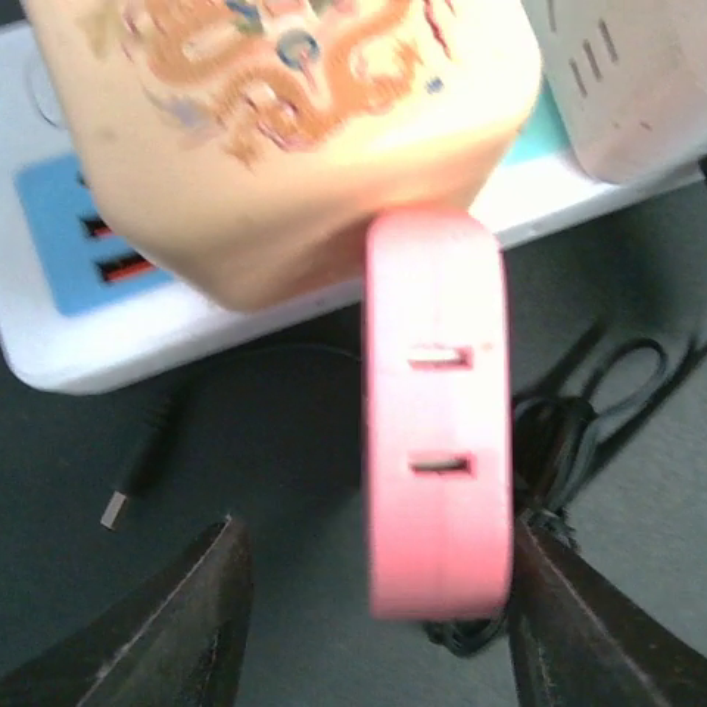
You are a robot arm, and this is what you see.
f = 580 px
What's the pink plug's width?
0.7 in
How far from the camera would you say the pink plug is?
2.8 in
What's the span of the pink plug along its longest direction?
2.1 in
